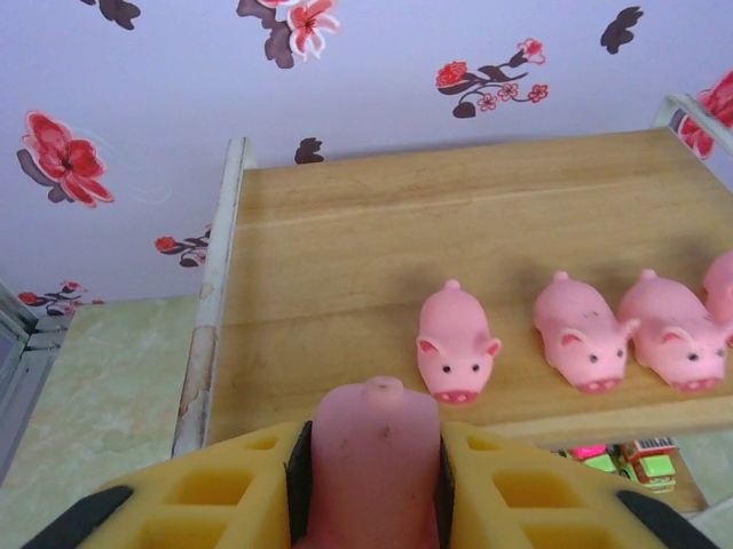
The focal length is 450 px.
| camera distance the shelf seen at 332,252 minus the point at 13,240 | -0.315 m |
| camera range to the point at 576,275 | 0.228 m |
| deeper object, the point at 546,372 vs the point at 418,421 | the point at 546,372 |
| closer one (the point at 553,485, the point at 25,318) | the point at 553,485 |
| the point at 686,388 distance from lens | 0.178 m |
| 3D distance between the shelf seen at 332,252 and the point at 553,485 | 0.191 m |
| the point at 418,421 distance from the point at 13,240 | 0.666 m |
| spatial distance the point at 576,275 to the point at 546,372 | 0.061 m |
